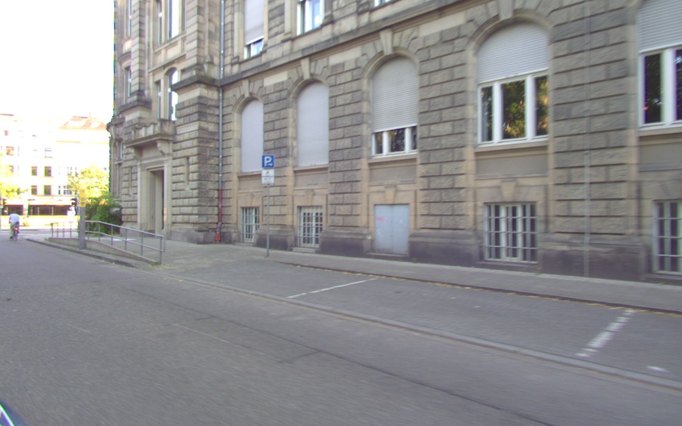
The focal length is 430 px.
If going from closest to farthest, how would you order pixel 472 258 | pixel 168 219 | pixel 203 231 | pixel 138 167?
pixel 472 258
pixel 203 231
pixel 168 219
pixel 138 167

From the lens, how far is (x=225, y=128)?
714 inches

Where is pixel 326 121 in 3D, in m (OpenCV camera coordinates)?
(-0.51, -3.04, 14.66)

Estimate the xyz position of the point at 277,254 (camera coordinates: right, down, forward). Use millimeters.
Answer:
(-2252, 1417, 15235)

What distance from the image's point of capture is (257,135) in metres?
17.2

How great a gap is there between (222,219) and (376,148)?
8.10 m

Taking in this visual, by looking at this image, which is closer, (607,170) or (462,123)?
(607,170)

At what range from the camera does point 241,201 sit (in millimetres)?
17719

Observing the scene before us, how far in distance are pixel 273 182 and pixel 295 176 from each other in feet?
6.24

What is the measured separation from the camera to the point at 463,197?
10.9 m

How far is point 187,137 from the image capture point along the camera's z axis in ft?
59.8

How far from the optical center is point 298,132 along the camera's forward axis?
1561 cm

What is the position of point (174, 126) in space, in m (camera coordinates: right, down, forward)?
(-7.39, -3.75, 19.13)

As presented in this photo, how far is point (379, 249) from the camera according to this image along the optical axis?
1288 centimetres

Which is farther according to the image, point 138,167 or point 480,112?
point 138,167

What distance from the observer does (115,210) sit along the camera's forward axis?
83.6 feet

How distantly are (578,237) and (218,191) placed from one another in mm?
13880

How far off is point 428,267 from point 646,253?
476cm

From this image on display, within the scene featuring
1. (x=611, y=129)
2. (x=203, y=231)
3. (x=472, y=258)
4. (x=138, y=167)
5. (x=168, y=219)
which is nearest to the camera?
(x=611, y=129)

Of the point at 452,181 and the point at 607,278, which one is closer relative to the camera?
the point at 607,278

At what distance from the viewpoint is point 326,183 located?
14.5m

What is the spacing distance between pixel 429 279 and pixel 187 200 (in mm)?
12420

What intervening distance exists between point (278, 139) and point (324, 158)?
2.19m
